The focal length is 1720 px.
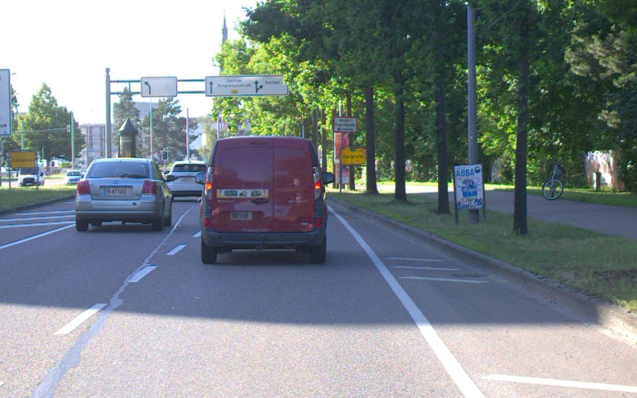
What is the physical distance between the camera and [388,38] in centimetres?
4752

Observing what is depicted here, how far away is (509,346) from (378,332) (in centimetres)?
151

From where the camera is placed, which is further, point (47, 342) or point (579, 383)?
point (47, 342)

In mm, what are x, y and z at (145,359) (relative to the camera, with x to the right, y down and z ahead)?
(-1293, 1190, 12846)

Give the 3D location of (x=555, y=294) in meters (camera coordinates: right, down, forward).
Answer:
(2.51, 1.01, 18.27)

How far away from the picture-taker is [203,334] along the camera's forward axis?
14.7m

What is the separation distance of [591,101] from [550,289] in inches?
1918

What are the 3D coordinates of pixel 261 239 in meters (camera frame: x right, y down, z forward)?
(-0.76, 0.54, 22.87)

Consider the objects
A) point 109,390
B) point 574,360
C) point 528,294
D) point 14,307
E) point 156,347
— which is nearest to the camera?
point 109,390

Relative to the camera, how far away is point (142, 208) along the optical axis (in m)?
32.8

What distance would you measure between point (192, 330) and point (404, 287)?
5073 millimetres

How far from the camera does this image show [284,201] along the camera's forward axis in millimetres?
22877

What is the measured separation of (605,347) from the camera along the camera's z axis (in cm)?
1381

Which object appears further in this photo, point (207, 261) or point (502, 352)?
point (207, 261)

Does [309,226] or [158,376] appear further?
[309,226]

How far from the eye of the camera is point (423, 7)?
38460 mm

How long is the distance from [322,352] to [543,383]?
232 cm

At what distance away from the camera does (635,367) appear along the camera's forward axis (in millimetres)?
12493

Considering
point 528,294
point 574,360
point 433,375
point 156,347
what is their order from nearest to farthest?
point 433,375, point 574,360, point 156,347, point 528,294

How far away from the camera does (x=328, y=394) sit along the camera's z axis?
11120 mm

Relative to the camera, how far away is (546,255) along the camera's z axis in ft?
76.1

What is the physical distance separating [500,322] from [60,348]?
14.4ft

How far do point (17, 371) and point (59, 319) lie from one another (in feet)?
13.0
